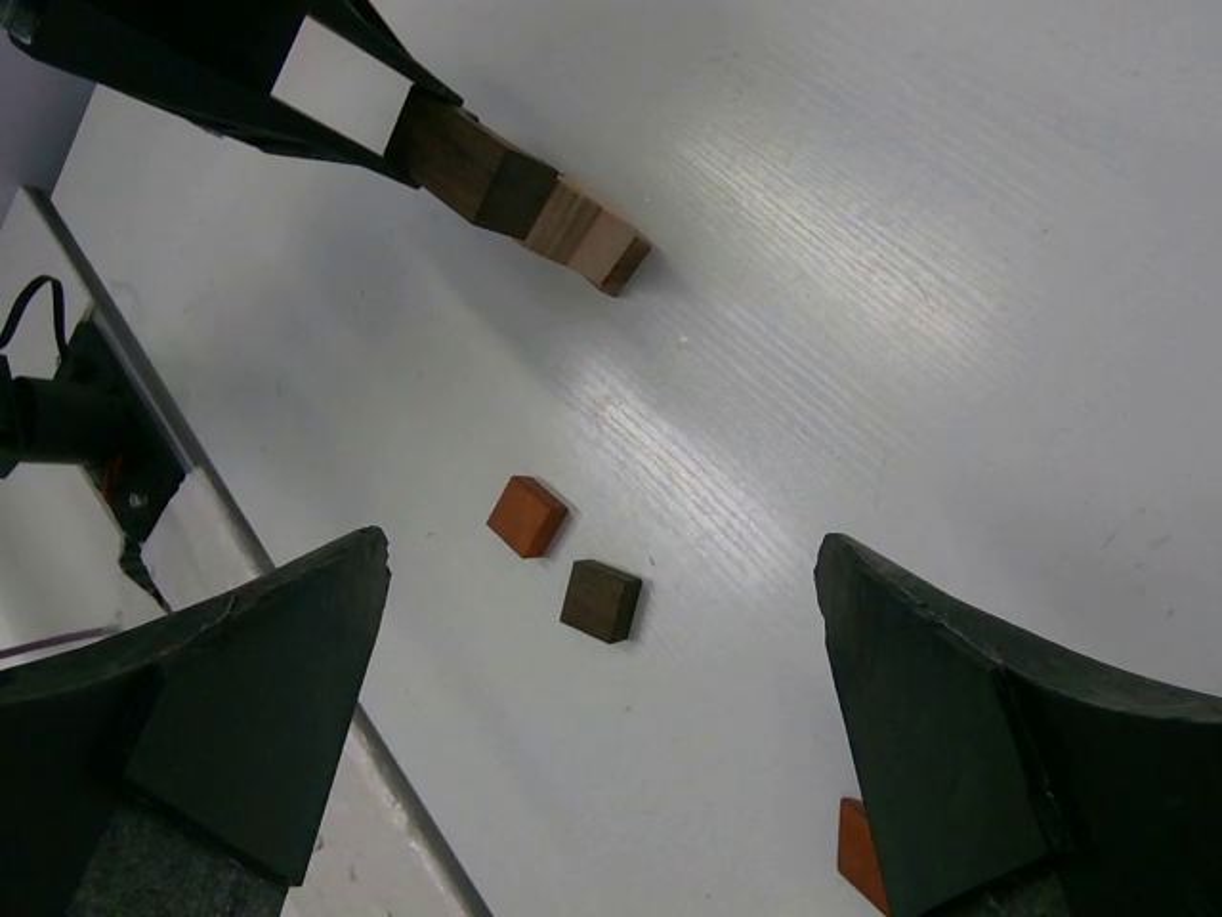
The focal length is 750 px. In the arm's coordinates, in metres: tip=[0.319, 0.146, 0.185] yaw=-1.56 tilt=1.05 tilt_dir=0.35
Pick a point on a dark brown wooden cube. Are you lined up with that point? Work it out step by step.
Dark brown wooden cube: pixel (600, 600)
Where the gripper would land if lowered vertically: (838, 534)
Gap right in the image ≈ -0.103 m
Gap up in the image ≈ -0.030 m
Image right, in the arm's axes = (cos(yaw), sin(yaw)) = (cos(-1.56), sin(-1.56)) = (0.011, -1.000)
Image up, in the arm's axes = (-sin(yaw), cos(yaw)) = (1.000, 0.011)
Move = gap right × image right + gap up × image up = -0.103 × (0.011, -1.000) + (-0.030) × (1.000, 0.011) = (-0.031, 0.103) m
Target = tip + move = (0.319, 0.146) + (-0.031, 0.103) = (0.288, 0.249) m
Length of the move = √((-0.031)² + 0.103²) = 0.108 m
Lined up (within 0.02 m)? 0.108 ≥ 0.02, so no
